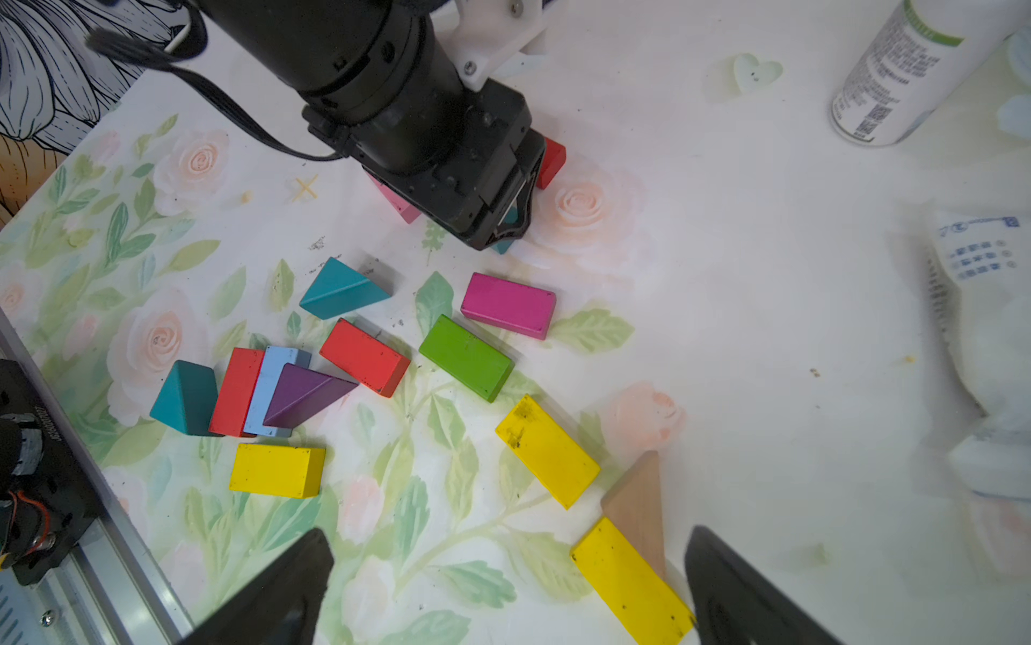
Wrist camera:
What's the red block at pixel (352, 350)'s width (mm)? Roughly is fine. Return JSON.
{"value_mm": 29}
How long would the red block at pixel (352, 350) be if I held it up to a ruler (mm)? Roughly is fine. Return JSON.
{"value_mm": 62}
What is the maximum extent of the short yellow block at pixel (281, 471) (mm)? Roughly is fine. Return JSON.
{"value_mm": 63}
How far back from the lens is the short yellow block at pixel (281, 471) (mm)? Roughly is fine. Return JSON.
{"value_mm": 243}
